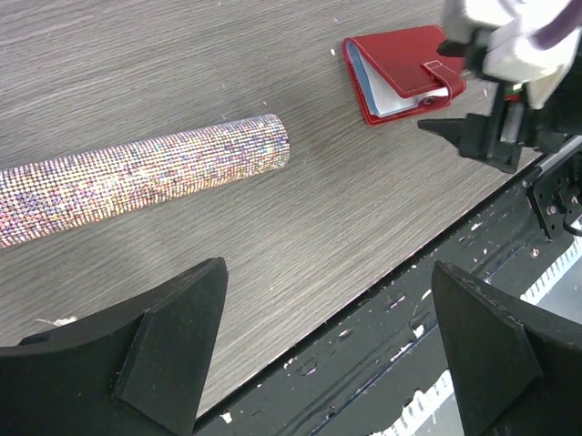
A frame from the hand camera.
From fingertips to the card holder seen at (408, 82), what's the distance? 213 millimeters
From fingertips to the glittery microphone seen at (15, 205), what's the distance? 161 millimeters
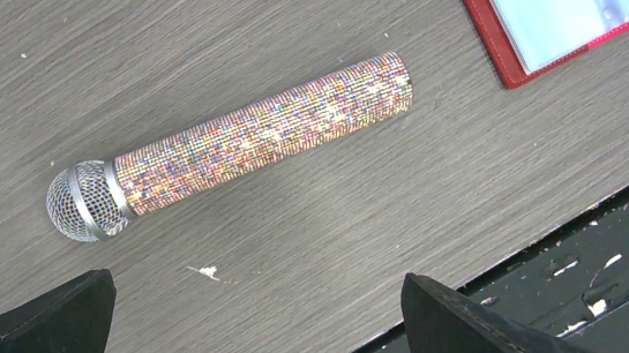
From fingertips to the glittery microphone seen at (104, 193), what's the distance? 170 millimeters
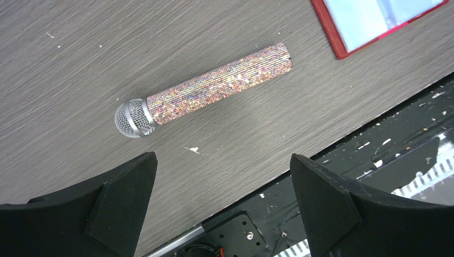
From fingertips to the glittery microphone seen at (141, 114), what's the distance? 166 millimeters
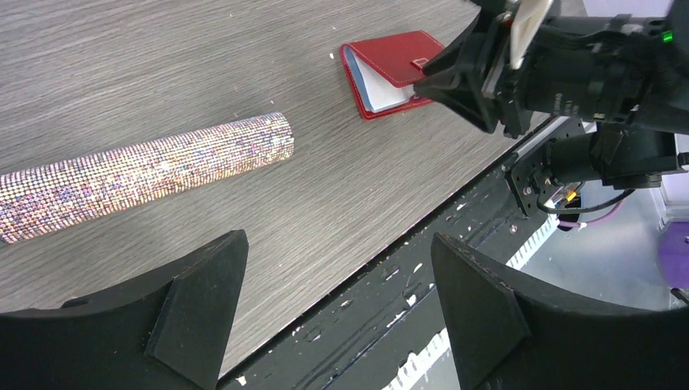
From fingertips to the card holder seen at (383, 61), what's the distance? 225 millimeters
